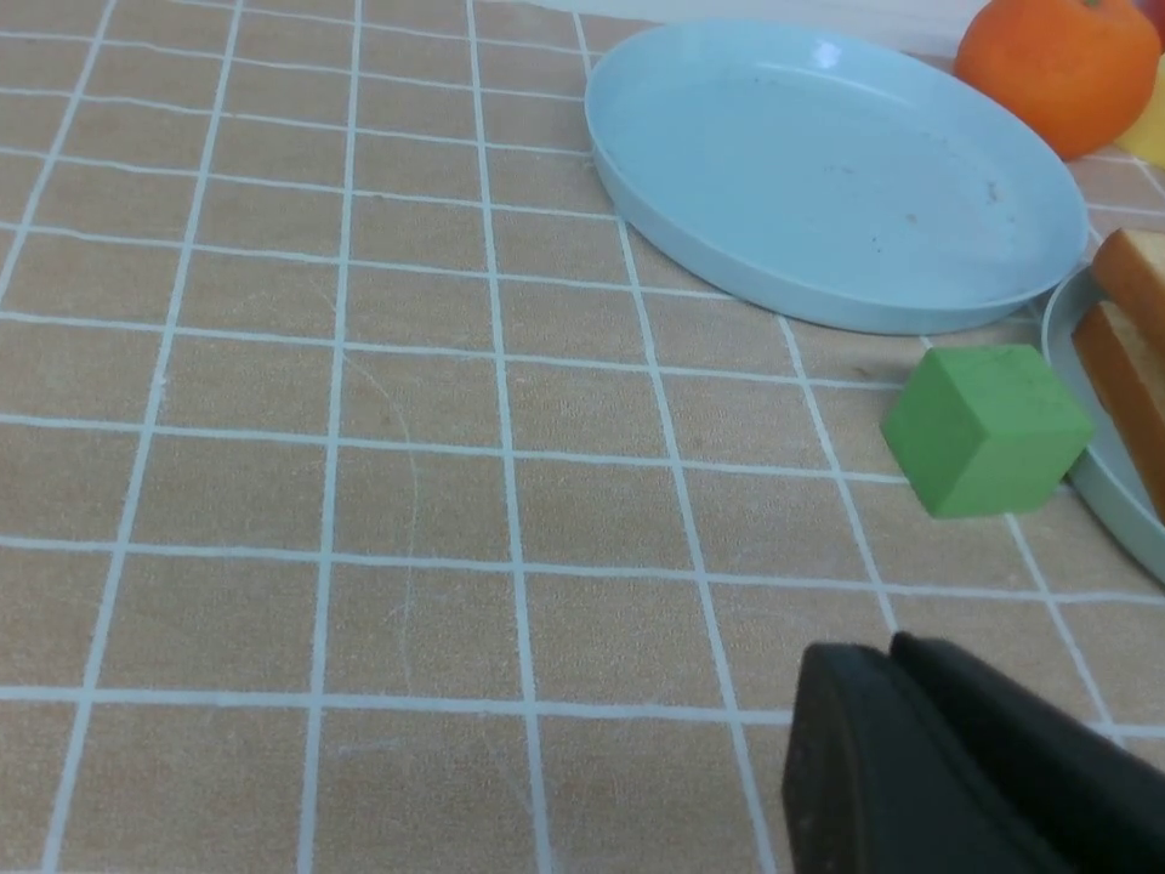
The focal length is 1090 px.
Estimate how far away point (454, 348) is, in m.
0.327
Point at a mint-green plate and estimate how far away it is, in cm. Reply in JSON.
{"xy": [1102, 477], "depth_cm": 30.5}
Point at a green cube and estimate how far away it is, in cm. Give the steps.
Location: (989, 429)
Edges: (924, 357), (1040, 505)
Span in pixels = sqrt((1040 - 924)^2 + (505 - 357)^2) = 188 px
Actual span ≈ 5.4 cm
Distance from the camera = focal length * actual span / span in pixels = 1090 * 5.4 / 188 = 31.3 cm
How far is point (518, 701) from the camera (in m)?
0.248
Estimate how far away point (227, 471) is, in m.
0.282
